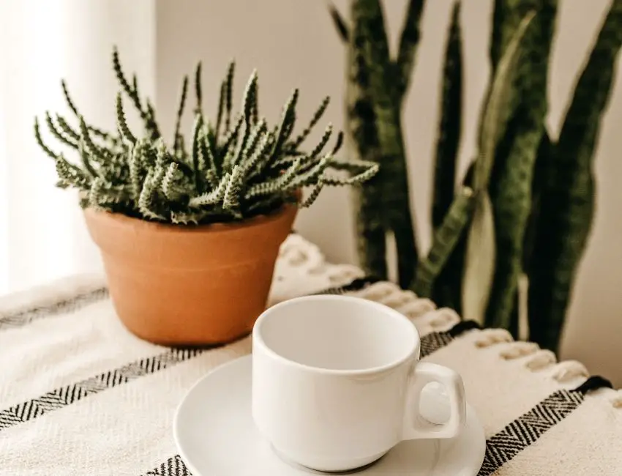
> Checking: how far is the mug rim at (336, 370) from my camera right now in inches?
20.3 inches
> How wide must the gripper open to fit around the white ceramic mug at (343, 381) in inches?
3.5 inches
> Estimate the distance from the camera to the terracotta plant pot at (189, 274). Report lengths in inches.
25.4 inches
> Can u tell how long the pot rim at (189, 228) is
Report lengths in inches.
5.0 inches
> Please tell me the depth of the white ceramic mug at (343, 381) as seen from the camera. Report lengths in inches.
20.3 inches
> How far from the camera would you say the pot rim at (189, 228) is in inches?
24.9 inches
